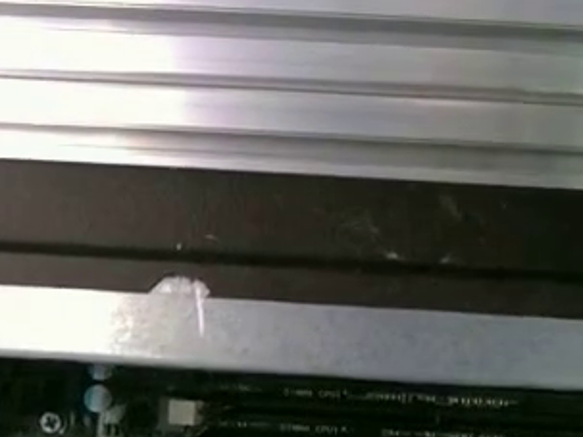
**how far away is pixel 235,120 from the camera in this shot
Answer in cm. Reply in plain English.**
The depth of pixel 235,120 is 25.8 centimeters.

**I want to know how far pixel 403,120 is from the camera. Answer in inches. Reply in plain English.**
From the lens, pixel 403,120 is about 10.0 inches away.

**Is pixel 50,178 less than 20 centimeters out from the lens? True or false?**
True.

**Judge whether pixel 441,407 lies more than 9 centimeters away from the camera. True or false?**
True.

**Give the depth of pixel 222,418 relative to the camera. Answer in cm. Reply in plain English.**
Seen from the camera, pixel 222,418 lies at a depth of 21.3 centimeters.

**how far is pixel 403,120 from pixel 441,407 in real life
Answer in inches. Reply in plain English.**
The actual distance between pixel 441,407 and pixel 403,120 is close to 3.8 inches.

